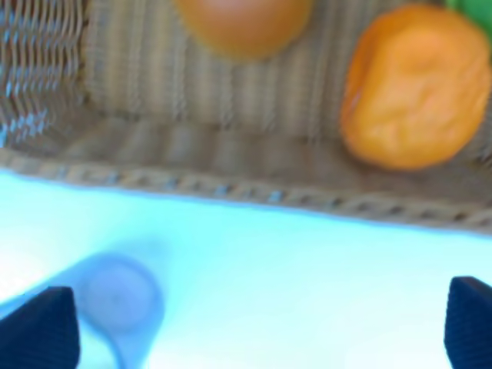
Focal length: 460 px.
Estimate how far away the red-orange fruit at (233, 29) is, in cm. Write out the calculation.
True span ≈ 5.2 cm
Edges: (189, 29), (302, 29)
Span in the image = 302 - 189 = 113 px
Depth = focal length × true span / span in the image = 460 × 5.2 / 113 = 21.2 cm
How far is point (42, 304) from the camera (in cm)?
10.5
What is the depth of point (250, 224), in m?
0.274
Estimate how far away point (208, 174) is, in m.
0.202
